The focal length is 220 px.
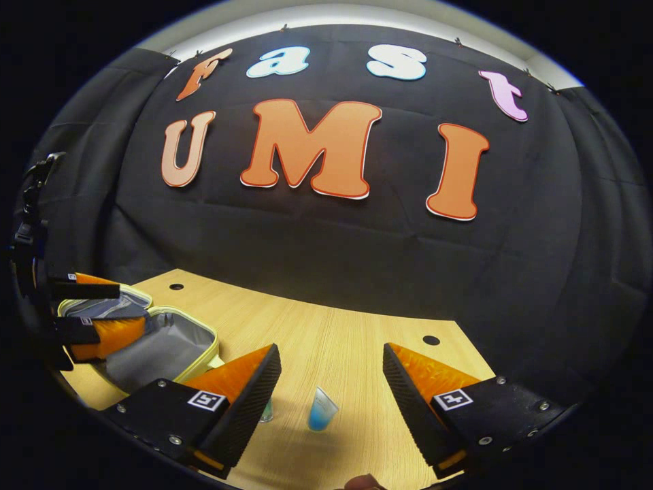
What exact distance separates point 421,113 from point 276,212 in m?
0.51

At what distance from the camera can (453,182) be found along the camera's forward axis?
48.8 centimetres

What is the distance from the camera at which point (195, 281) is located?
688 millimetres

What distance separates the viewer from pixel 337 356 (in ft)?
1.45

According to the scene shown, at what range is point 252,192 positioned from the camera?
581 millimetres

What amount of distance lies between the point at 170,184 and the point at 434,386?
875mm

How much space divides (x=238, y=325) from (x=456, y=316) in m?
0.68

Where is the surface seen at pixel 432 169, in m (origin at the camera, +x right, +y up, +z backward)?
(0.271, 0.223, -0.490)

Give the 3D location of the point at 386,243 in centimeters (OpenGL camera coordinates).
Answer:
(16.0, 0.4, -57.1)

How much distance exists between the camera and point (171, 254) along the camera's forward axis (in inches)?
27.56

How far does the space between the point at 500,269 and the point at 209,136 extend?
1042 millimetres

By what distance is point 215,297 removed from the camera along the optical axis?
61.9 cm

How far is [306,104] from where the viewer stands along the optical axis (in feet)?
1.61

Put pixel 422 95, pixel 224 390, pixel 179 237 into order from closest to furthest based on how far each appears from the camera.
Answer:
pixel 224 390 < pixel 422 95 < pixel 179 237

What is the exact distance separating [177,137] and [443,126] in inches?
34.09

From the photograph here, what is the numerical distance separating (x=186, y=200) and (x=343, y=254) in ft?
1.84

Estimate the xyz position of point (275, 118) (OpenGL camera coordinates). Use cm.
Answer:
(-14.4, 40.2, -50.9)

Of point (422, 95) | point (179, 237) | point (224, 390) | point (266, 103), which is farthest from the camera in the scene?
point (179, 237)

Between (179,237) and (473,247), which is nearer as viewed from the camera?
(473,247)

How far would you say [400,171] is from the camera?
50.6cm

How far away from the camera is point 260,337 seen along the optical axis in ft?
1.54

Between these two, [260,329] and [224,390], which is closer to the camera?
[224,390]

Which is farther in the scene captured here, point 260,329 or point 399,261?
point 399,261
